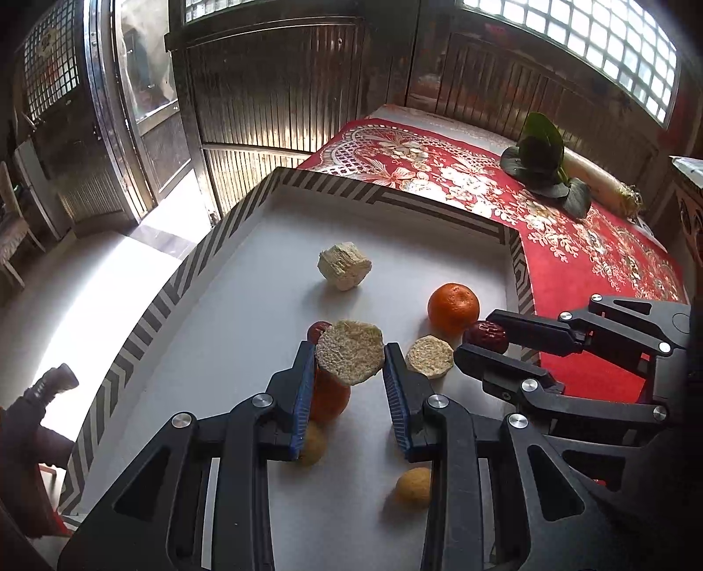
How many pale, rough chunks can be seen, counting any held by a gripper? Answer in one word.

Three

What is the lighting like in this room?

Bright daylight from windows and doorway, with dark shadows

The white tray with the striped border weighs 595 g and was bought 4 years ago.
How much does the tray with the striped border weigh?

595 g

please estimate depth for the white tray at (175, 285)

Roughly 145 millimetres.

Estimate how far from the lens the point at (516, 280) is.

Roughly 180 millimetres.

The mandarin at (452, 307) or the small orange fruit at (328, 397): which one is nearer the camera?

The small orange fruit.

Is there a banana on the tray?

No, there is no banana on the tray.

